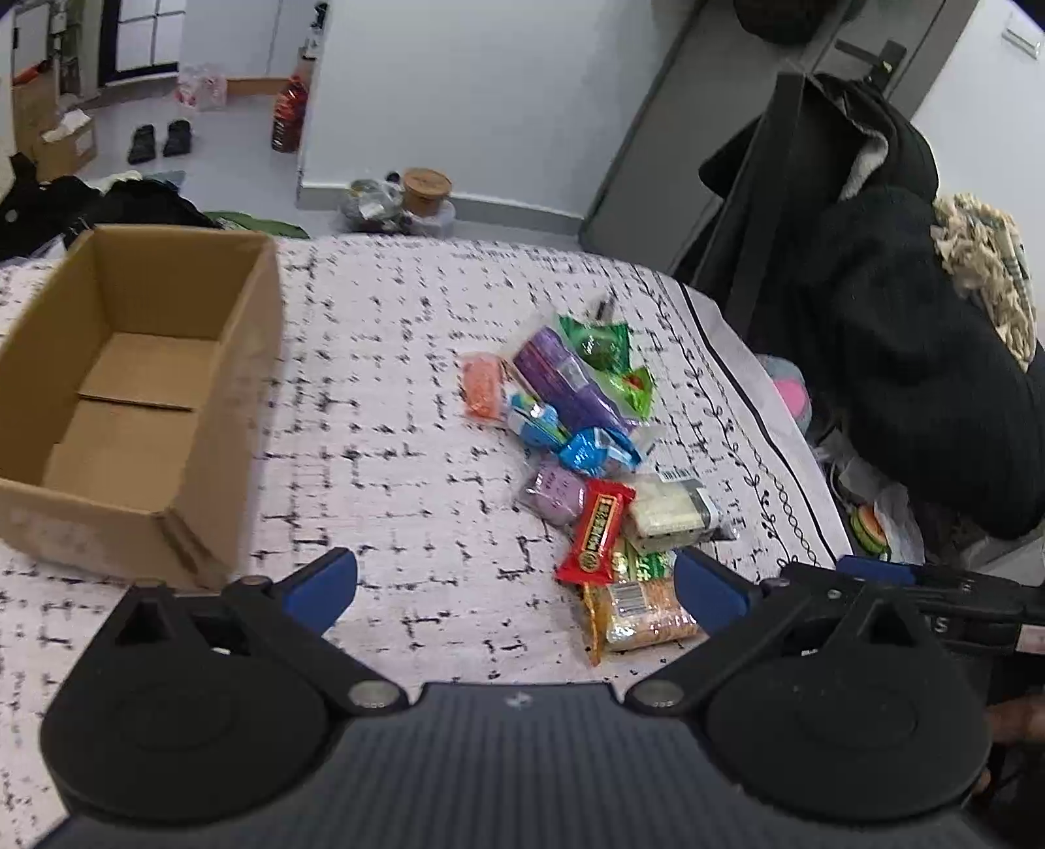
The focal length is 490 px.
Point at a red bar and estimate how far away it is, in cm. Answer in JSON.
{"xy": [598, 529], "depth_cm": 28.9}
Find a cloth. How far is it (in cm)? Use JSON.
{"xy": [392, 366], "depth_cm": 34.9}
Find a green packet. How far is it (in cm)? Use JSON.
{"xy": [601, 343], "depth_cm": 37.5}
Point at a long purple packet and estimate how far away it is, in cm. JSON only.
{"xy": [565, 386], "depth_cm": 34.2}
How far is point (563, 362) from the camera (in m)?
0.34
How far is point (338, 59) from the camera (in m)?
0.89
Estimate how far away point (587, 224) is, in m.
1.50
